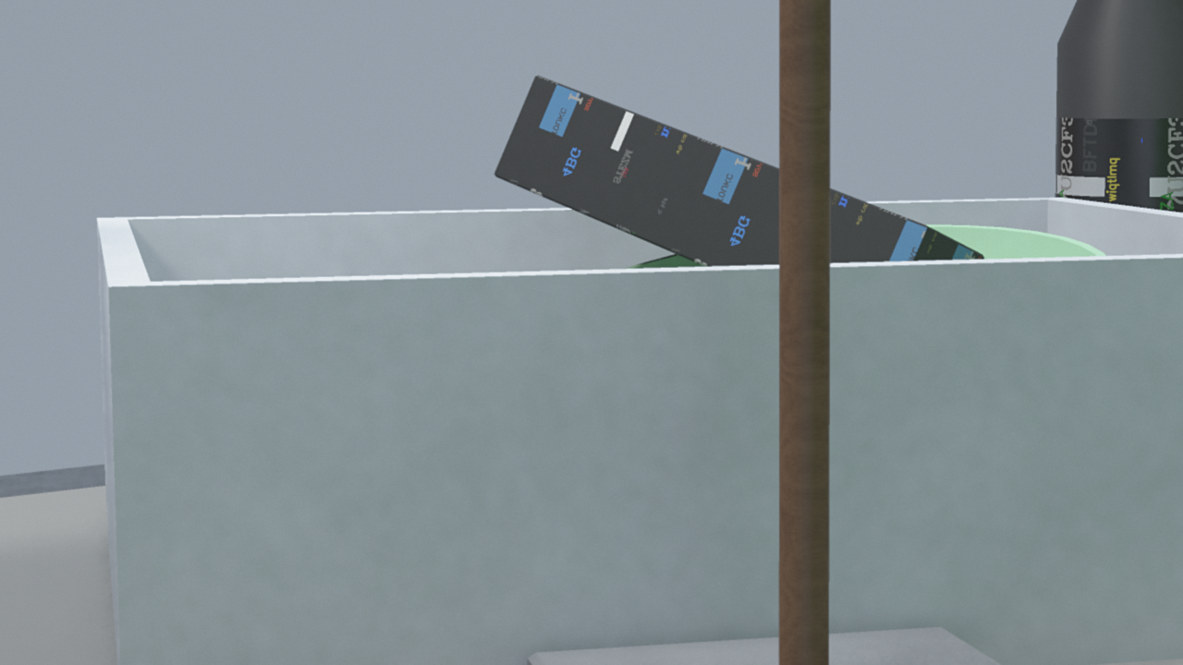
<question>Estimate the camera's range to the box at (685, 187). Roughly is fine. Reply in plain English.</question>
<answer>Around 84 cm.</answer>
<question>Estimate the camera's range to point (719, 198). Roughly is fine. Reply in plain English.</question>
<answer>Around 83 cm.</answer>
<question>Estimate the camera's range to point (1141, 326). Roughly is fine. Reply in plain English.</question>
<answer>Around 69 cm.</answer>
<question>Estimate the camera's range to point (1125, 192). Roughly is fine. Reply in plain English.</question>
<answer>Around 113 cm.</answer>
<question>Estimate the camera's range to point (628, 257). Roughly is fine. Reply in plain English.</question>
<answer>Around 95 cm.</answer>
